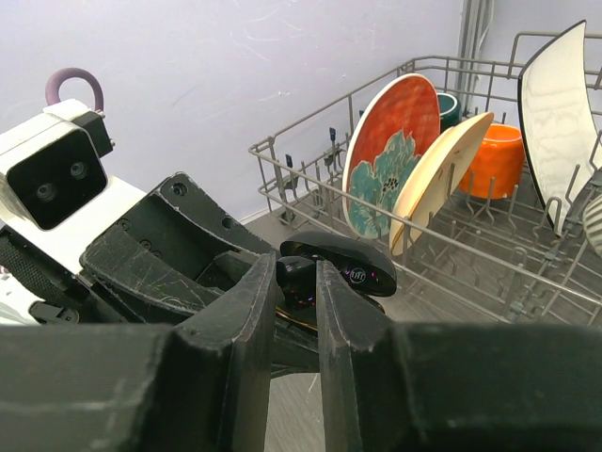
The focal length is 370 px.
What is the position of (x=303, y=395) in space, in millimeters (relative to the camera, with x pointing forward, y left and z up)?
(415, -1, -193)

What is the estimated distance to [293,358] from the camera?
15.9 centimetres

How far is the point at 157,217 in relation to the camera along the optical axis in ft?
0.64

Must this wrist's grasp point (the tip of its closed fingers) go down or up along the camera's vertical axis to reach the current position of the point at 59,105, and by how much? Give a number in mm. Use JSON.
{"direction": "up", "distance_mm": 80}

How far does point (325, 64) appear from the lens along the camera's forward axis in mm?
641

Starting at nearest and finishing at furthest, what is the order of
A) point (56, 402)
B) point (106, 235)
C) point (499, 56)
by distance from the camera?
point (56, 402)
point (106, 235)
point (499, 56)

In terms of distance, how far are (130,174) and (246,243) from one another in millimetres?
471

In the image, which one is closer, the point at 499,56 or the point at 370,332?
the point at 370,332

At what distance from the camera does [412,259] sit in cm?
51.9

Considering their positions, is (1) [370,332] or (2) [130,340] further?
(1) [370,332]

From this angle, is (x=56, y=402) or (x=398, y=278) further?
(x=398, y=278)

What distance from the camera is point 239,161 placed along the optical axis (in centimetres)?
66.2

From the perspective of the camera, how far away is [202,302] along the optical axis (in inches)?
6.57

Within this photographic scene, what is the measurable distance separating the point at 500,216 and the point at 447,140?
241mm

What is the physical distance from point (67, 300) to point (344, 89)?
58.1 cm

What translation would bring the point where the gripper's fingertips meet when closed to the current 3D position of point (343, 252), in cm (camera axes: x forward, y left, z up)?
(0.3, -2.0, 0.7)

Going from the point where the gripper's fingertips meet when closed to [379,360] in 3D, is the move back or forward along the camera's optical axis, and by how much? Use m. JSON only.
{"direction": "back", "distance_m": 0.105}

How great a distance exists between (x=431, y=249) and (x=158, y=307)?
43.4 centimetres

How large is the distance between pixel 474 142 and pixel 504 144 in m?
0.06

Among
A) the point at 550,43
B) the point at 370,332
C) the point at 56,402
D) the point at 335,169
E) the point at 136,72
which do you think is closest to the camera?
the point at 56,402

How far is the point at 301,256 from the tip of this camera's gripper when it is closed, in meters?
0.007

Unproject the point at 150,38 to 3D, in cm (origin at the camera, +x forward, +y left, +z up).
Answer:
(49.6, 20.6, 25.5)

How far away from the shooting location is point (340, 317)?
0.09m

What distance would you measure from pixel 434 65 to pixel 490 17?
138 mm

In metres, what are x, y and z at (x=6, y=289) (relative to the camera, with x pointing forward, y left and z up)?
(0.313, 0.255, -0.055)

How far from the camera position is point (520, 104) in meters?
0.40

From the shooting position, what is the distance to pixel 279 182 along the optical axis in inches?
22.46
